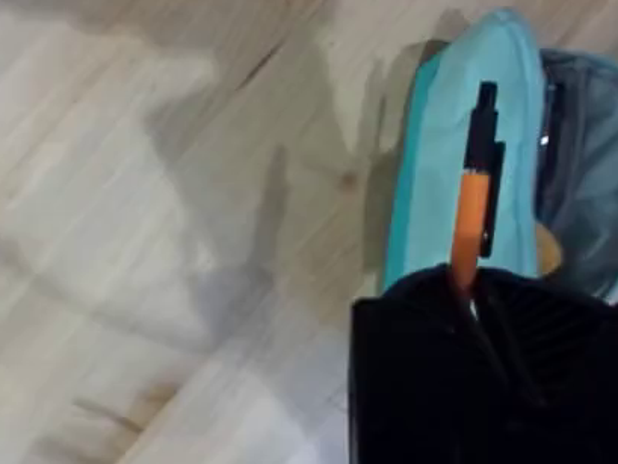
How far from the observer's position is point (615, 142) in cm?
29.2

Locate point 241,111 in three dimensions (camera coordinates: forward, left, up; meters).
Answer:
(0.312, 0.038, 0.068)

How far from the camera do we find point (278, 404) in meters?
0.357

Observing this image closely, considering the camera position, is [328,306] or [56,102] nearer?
[56,102]

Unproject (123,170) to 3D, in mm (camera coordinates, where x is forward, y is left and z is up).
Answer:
(306, 101, 34)

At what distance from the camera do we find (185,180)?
314 mm

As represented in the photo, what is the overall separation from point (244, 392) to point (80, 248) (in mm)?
131

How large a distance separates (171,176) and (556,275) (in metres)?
0.229

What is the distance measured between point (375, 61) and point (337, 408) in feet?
0.736

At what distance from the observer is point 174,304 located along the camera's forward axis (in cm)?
32.8

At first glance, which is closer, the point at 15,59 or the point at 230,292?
the point at 15,59

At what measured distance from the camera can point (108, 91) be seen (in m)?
0.296

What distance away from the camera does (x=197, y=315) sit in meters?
0.332

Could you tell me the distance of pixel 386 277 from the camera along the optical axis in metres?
0.338

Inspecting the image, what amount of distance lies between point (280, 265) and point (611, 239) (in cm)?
18.9

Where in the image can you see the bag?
(464, 154)

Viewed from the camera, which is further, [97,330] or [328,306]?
[328,306]

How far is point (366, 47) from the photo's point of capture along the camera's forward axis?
32.0 centimetres
